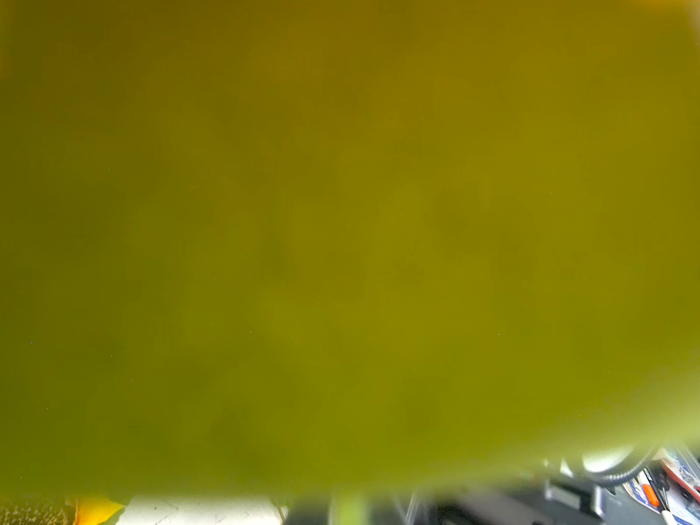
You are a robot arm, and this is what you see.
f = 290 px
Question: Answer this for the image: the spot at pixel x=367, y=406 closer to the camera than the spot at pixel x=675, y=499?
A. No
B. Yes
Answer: B.

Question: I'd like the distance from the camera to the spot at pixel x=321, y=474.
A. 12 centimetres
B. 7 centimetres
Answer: B.

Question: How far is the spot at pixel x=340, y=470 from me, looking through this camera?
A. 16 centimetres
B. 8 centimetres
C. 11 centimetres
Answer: B.

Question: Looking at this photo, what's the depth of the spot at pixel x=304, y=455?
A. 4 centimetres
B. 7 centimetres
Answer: B.

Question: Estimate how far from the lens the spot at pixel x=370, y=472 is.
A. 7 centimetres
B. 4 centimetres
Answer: A.

